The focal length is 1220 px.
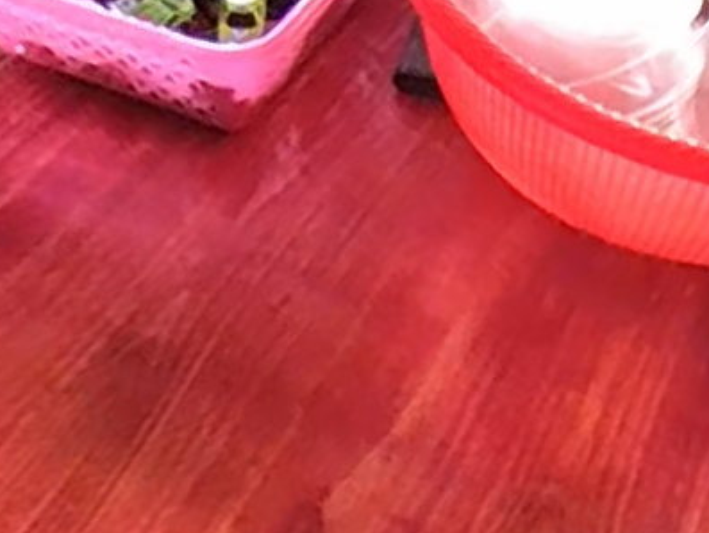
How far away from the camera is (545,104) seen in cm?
53.9

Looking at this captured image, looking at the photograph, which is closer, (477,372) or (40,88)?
(477,372)

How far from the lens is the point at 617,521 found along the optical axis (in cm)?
52.5

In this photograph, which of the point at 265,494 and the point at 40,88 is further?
the point at 40,88

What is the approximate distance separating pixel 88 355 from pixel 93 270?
5.4 centimetres

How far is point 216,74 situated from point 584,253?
0.709 feet

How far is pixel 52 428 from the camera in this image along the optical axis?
0.56m

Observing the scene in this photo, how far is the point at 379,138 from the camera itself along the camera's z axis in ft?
2.31

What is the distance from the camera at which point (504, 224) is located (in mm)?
647

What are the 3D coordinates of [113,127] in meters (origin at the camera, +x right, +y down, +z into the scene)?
(-0.136, -0.079, 0.712)

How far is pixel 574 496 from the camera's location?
1.755 ft

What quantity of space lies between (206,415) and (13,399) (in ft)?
0.28

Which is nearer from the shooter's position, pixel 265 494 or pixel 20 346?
pixel 265 494

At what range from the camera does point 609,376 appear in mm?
581

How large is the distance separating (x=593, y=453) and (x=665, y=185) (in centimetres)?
14.1

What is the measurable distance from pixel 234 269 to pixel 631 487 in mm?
225

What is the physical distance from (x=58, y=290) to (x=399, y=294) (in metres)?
0.17

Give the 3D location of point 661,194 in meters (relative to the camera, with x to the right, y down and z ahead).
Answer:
(0.153, -0.036, 0.598)

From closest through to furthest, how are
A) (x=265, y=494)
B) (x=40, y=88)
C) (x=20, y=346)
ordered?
(x=265, y=494), (x=20, y=346), (x=40, y=88)

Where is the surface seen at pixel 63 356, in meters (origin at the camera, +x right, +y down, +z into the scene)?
(-0.134, 0.042, 0.586)

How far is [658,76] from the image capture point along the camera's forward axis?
1.922 ft

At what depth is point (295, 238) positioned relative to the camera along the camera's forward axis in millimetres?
642

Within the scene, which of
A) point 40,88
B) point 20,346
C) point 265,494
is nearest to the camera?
point 265,494
